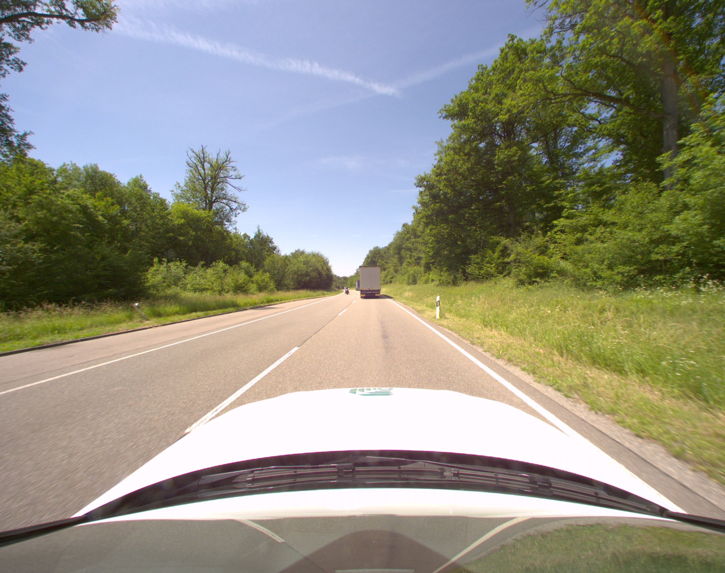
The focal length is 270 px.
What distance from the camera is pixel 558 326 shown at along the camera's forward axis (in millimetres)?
6763

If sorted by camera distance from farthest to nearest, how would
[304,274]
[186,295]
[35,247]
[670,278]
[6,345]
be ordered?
[304,274]
[186,295]
[35,247]
[670,278]
[6,345]

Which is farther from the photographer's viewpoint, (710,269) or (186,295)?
(186,295)

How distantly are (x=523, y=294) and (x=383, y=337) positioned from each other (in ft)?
33.2

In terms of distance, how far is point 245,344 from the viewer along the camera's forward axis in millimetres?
7553

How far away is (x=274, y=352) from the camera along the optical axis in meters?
6.48

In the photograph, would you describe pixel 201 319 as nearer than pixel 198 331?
No

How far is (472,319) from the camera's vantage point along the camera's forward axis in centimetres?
1169

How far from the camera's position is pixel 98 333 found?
907 centimetres

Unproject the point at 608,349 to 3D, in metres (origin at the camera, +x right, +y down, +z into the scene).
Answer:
(4.67, 1.24, 5.26)

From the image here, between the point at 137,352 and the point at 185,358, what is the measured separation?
178 cm

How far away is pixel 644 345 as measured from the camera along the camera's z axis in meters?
4.95

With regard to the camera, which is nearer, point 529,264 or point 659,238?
point 659,238

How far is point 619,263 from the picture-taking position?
420 inches

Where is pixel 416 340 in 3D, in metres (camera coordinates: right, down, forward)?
(1.36, 1.54, 7.61)

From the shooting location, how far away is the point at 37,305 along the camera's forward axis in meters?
13.3

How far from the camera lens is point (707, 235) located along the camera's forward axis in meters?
9.03

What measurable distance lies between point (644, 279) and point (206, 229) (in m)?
46.2

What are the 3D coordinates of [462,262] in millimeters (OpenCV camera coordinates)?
(12380, -2855, 35407)

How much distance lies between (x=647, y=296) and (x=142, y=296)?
2689cm

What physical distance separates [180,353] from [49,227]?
48.8 feet

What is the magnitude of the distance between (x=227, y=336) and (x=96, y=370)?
363 centimetres

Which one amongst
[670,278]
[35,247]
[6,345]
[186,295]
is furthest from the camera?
[186,295]
